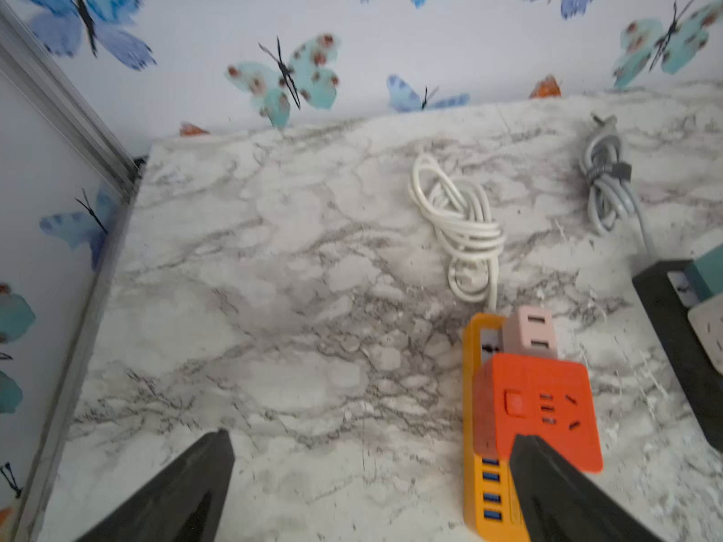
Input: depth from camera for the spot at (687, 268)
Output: That's 28.4 centimetres.
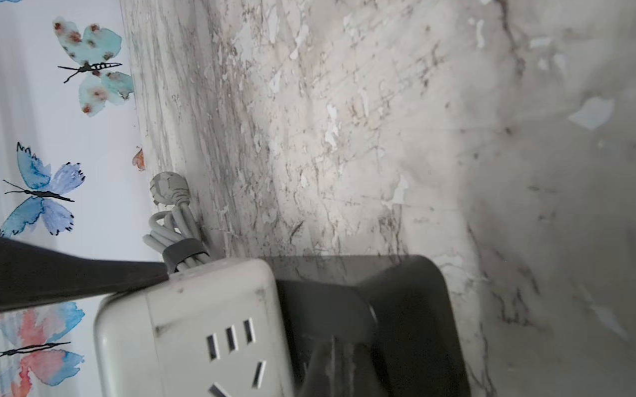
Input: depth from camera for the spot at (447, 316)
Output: That's 10.6 centimetres.
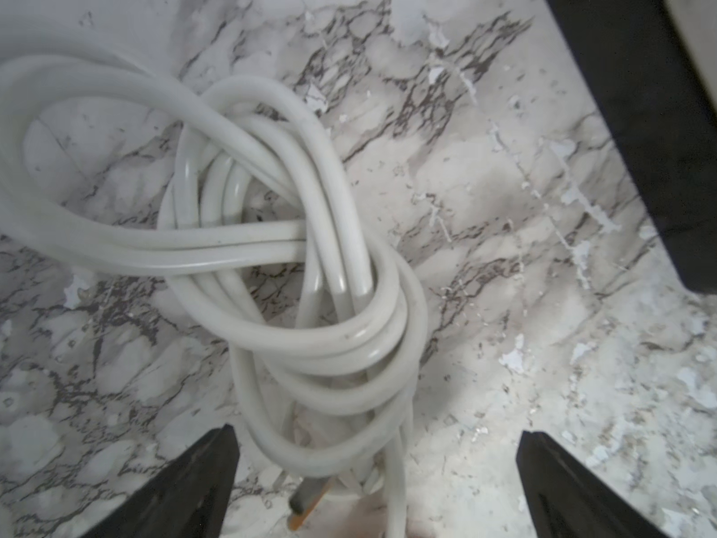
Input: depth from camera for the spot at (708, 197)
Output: That's 10.0 centimetres.
